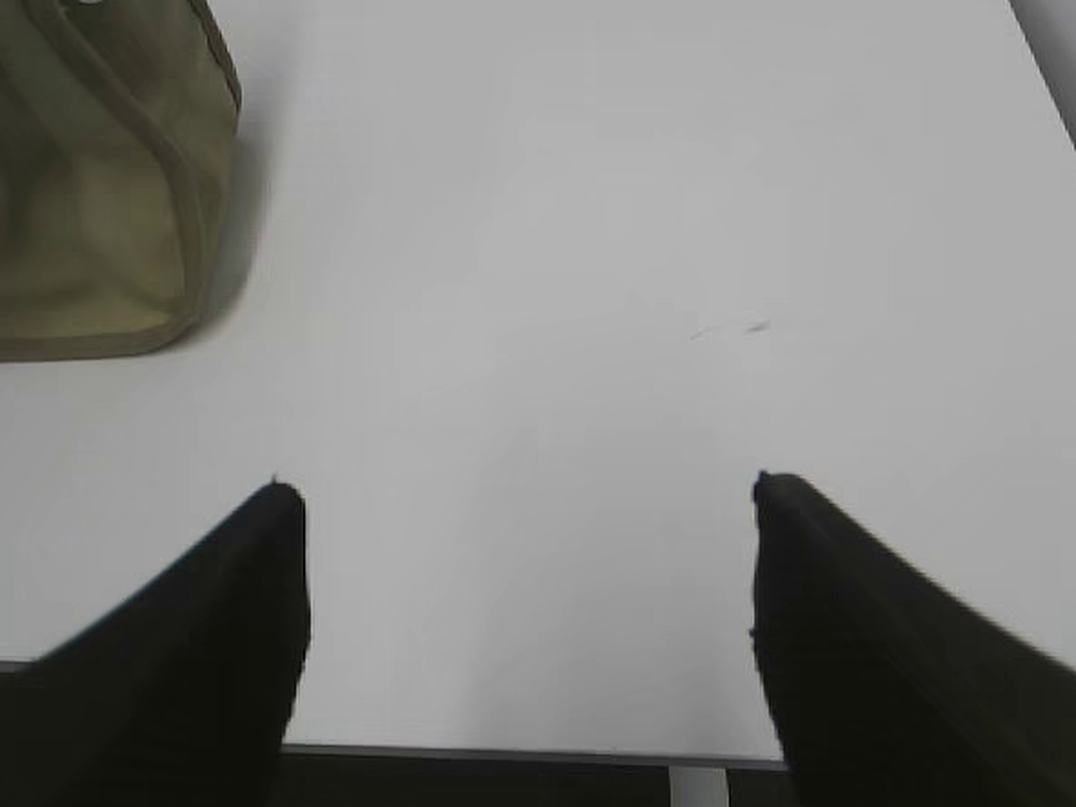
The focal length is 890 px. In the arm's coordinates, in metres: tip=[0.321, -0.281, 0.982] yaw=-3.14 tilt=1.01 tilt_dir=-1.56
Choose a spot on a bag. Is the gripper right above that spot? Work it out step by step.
Bag: at (99, 88)
Where the gripper would land: (538, 798)
Gap right in the image ≈ -0.145 m
Gap up in the image ≈ 0.203 m
Image right, in the arm's axes = (cos(yaw), sin(yaw)) = (cos(-3.14), sin(-3.14)) = (-1.000, -0.002)
Image up, in the arm's axes = (-sin(yaw), cos(yaw)) = (0.002, -1.000)
Move = gap right · image right + gap up · image up = -0.145 · (-1.000, -0.002) + 0.203 · (0.002, -1.000) = (0.145, -0.203) m
Target = tip + move = (0.321, -0.281) + (0.145, -0.203) = (0.466, -0.484) m
Length of the move = √(0.145² + (-0.203)²) = 0.249 m
Lined up (within 0.02 m)? 0.249 ≥ 0.02, so no
